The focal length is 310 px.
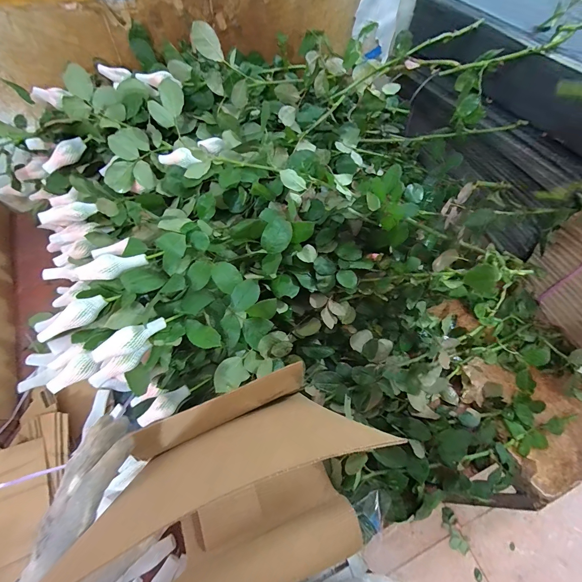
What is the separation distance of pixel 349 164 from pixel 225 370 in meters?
0.46

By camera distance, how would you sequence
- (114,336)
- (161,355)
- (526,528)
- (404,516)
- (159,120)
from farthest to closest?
1. (526,528)
2. (159,120)
3. (404,516)
4. (161,355)
5. (114,336)

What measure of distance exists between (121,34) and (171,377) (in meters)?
0.66

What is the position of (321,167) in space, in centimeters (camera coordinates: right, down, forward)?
(5.4, -21.9, 55.3)

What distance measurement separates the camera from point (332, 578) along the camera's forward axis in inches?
17.59

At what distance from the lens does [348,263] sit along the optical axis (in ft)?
1.77

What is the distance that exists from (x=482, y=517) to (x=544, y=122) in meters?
1.40

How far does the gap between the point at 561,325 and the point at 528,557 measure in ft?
3.64

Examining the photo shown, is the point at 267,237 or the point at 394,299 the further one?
the point at 394,299

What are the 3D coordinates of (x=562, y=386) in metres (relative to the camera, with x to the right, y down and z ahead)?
(0.535, 0.188, 0.616)

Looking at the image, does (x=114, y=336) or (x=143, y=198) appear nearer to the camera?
(x=114, y=336)

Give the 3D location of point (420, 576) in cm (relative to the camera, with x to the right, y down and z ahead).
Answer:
(47.4, 104.2, 114.1)

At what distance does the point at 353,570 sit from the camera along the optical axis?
17.64 inches

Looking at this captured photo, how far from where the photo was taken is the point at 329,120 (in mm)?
704

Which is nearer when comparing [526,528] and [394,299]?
[394,299]

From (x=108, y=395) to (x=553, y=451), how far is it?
2.567ft

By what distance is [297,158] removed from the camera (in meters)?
0.55

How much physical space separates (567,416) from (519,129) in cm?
56.3

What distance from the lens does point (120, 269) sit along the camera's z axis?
1.421ft

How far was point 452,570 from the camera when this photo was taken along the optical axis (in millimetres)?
1160

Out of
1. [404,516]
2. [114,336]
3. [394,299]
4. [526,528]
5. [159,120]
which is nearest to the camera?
[114,336]

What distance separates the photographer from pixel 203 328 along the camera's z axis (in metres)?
0.43

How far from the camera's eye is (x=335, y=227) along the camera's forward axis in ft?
1.89
